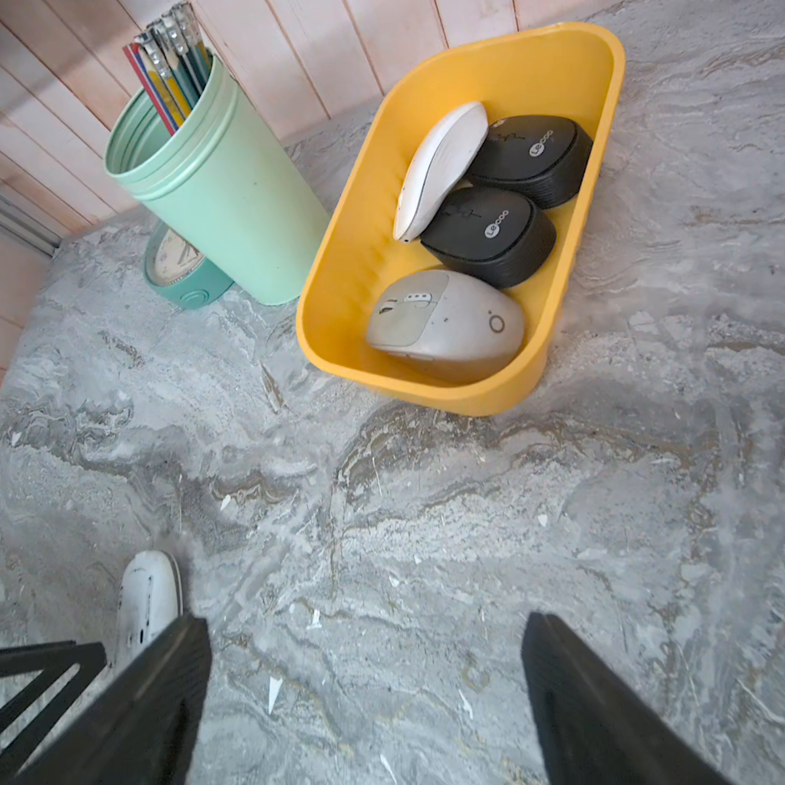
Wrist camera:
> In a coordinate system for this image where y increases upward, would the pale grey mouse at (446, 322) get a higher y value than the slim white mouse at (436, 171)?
no
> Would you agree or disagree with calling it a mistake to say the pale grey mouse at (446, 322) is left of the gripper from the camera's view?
agree
